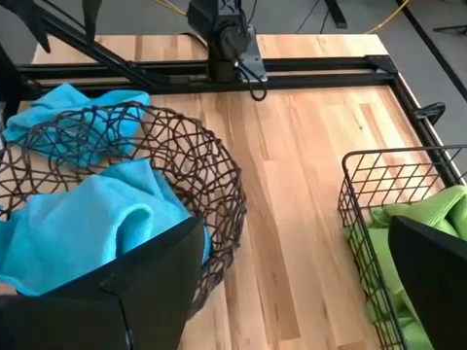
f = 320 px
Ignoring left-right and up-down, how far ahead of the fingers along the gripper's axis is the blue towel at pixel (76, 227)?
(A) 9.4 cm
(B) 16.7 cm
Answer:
(B)
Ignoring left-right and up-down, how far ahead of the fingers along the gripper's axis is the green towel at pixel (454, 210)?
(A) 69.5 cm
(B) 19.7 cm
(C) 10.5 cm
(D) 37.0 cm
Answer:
(B)
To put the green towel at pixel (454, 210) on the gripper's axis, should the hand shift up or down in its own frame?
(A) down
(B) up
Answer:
(A)
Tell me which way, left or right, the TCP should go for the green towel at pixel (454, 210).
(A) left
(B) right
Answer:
(B)
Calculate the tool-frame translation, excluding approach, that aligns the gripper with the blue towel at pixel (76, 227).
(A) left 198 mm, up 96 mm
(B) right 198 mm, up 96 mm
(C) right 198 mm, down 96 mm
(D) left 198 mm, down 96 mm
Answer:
(D)
